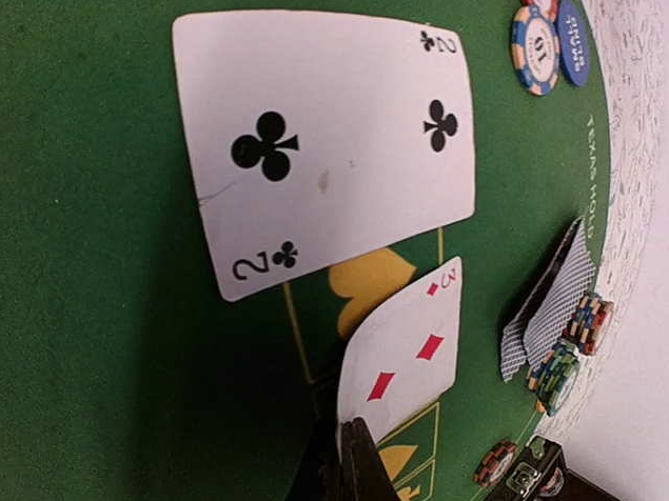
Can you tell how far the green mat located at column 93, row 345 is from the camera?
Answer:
roughly 6.1 centimetres
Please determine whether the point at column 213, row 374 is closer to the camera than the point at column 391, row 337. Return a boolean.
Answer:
true
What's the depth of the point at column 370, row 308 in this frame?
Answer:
roughly 10.2 centimetres
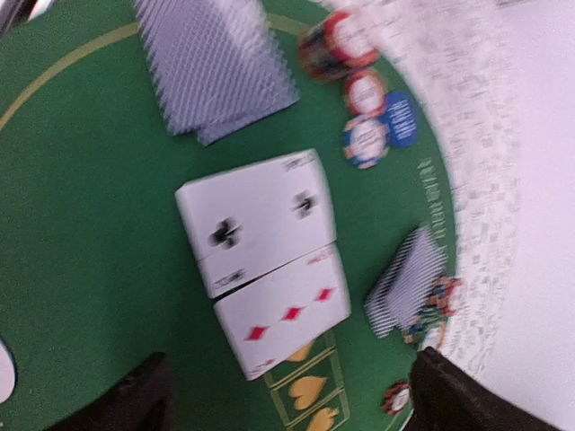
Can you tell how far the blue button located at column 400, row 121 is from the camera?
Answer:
roughly 23.4 centimetres
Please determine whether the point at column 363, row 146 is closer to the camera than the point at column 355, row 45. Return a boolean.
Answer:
false
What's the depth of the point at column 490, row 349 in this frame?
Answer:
roughly 48.6 centimetres
